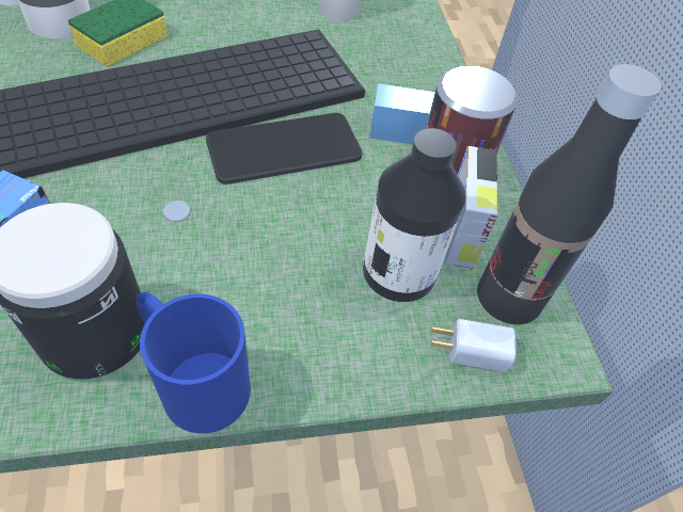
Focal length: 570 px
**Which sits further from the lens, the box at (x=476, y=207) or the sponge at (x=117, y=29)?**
The sponge lies farther out.

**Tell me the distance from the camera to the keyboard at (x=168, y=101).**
It's about 614 mm away.

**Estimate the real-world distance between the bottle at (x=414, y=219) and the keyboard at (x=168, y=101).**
roughly 338 mm

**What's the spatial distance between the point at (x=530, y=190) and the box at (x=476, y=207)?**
Close to 74 mm.

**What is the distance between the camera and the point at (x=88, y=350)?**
The point at (x=88, y=350) sits about 402 mm away.

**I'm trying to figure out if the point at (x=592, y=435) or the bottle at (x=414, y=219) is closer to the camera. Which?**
The bottle at (x=414, y=219), I think.

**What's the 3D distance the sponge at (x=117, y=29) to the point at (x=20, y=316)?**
Straight line: 420 mm.

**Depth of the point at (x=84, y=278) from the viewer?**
Maybe 358 mm.

